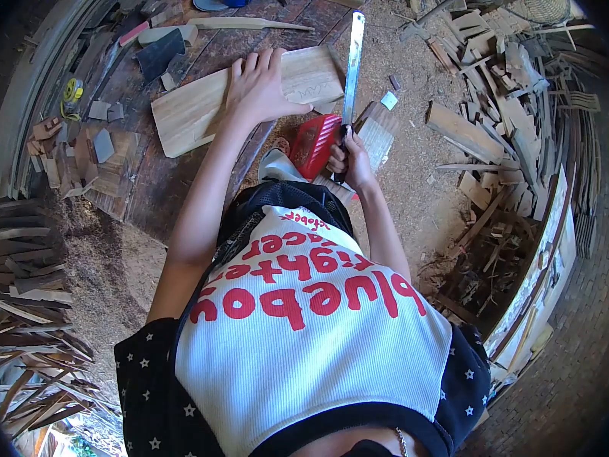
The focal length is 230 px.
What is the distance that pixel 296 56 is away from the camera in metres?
0.30

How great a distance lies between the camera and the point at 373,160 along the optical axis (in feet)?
2.38

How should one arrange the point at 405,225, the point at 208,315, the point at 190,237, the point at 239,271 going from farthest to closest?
the point at 405,225, the point at 190,237, the point at 239,271, the point at 208,315

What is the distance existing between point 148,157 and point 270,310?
34.0cm

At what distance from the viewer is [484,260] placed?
149.7 centimetres

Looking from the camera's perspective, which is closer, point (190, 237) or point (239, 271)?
point (239, 271)

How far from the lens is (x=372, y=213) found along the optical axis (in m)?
0.39

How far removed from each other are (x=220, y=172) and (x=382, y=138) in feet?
2.02

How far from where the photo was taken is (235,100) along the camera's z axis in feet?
0.90

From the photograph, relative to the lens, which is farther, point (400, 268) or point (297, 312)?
point (400, 268)

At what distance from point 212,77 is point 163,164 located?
0.17m

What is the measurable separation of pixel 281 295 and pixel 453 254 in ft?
5.86

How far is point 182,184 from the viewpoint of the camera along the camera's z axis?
34.4cm

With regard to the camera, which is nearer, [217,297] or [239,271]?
[217,297]

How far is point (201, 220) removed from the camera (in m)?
0.27

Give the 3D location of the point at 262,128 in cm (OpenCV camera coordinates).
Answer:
(-6.8, -16.3, 35.1)

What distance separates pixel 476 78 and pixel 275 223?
2.10m

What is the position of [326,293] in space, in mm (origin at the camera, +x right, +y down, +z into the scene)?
(18, 53, 186)

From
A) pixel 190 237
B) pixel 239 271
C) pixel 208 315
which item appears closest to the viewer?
pixel 208 315

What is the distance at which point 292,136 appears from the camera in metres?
1.23

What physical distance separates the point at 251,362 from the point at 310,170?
0.73 m

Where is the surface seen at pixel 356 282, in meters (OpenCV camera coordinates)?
(0.045, 0.047, 0.195)

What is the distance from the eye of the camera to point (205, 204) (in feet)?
0.89
